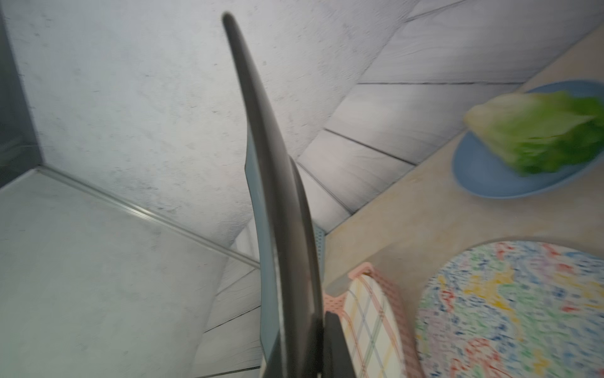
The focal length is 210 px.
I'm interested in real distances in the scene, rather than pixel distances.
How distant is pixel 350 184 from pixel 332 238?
0.588 ft

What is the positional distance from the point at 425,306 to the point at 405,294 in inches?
1.75

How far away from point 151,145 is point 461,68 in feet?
2.490

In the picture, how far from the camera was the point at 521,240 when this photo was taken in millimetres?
296

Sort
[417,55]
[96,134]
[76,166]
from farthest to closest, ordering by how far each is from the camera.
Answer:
[76,166], [96,134], [417,55]

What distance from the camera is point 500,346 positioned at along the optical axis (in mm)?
266

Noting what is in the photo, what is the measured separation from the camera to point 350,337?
1.411 ft

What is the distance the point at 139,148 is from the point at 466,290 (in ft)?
2.657

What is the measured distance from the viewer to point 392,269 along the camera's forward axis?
17.93 inches

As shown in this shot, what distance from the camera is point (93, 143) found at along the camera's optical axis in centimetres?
59.3

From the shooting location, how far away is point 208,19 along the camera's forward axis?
0.408 m

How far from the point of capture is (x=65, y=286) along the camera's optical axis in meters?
0.575

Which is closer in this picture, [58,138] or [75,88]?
[75,88]

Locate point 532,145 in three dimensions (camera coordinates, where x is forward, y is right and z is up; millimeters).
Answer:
(279, 307, 67)

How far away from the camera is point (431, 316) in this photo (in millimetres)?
346

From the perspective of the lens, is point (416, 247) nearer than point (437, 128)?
Yes

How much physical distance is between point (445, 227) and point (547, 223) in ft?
0.423

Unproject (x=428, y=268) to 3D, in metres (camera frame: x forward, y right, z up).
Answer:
(0.390, 0.239, -0.119)

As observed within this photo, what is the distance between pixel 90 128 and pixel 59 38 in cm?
19.7

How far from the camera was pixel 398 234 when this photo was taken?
482 millimetres

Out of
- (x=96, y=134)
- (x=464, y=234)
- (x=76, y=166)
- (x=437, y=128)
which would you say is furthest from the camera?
(x=76, y=166)

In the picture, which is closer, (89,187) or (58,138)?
(58,138)

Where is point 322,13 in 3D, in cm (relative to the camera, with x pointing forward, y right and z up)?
(38.7, 4.2, 31.7)
